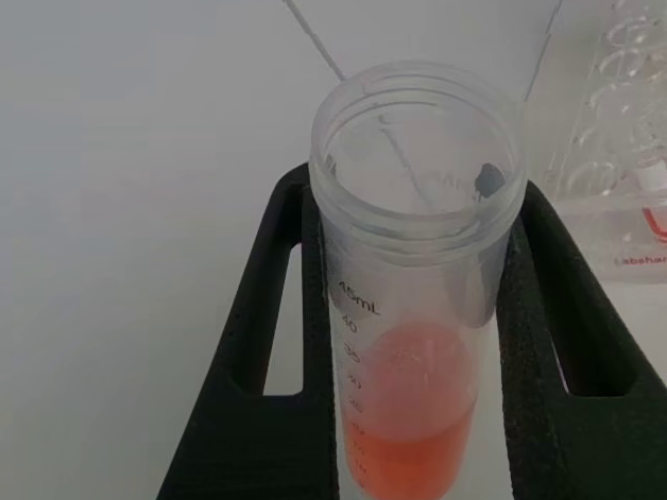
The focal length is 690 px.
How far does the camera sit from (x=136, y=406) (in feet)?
1.00

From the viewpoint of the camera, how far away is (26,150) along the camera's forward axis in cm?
26.7

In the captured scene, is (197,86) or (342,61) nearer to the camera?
(197,86)

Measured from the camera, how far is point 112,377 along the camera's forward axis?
0.30 metres

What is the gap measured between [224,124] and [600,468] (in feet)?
0.97

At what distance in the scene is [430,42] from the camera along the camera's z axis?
0.48 metres

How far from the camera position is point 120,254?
0.30 meters

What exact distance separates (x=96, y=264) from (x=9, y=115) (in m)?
0.07

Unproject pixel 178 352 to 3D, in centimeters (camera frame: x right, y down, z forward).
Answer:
(-7.1, 4.7, 32.2)

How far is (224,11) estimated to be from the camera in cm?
34.1

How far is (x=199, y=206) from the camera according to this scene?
0.33 metres

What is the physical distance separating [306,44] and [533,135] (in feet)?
0.83

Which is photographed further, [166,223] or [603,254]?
[603,254]

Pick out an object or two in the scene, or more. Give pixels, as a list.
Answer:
- tube (411,339)

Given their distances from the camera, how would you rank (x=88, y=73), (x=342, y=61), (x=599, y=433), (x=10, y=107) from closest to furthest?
(x=599, y=433) → (x=10, y=107) → (x=88, y=73) → (x=342, y=61)

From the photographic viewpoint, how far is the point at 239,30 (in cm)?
35.0

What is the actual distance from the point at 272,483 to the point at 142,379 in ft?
0.82

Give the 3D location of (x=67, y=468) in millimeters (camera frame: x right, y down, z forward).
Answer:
(-106, 87, 281)
